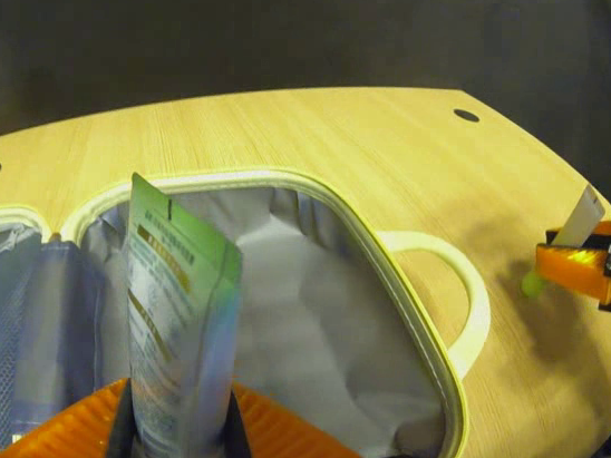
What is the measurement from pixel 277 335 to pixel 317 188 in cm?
12.9

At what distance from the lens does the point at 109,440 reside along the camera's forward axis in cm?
7.6

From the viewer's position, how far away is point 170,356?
0.278 ft

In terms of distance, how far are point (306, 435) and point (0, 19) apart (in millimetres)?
614

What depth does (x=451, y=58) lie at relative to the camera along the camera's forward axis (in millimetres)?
661

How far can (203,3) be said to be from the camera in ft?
1.377

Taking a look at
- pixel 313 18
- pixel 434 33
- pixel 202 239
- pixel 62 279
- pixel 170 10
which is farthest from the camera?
pixel 434 33

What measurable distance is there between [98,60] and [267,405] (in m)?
0.563

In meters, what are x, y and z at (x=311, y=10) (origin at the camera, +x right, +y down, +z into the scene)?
(0.046, -0.401, 0.492)

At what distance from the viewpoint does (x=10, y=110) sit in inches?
16.23

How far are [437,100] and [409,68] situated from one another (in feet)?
0.305

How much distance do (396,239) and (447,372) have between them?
0.163m

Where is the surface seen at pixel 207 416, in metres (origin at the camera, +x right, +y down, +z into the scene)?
(-0.025, 0.066, 0.094)

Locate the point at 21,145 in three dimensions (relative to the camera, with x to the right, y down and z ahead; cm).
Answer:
(-45.2, -16.7, 43.4)

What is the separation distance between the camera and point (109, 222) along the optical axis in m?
0.264

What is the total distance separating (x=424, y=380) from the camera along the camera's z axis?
18.2cm

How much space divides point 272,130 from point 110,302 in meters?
0.372

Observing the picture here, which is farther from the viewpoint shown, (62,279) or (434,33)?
(434,33)

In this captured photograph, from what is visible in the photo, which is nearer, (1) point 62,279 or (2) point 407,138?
(1) point 62,279

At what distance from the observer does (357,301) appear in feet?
0.805

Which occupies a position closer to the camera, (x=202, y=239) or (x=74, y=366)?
(x=202, y=239)

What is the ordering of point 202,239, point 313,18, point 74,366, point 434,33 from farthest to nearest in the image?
point 434,33, point 313,18, point 74,366, point 202,239

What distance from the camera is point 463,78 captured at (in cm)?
72.8
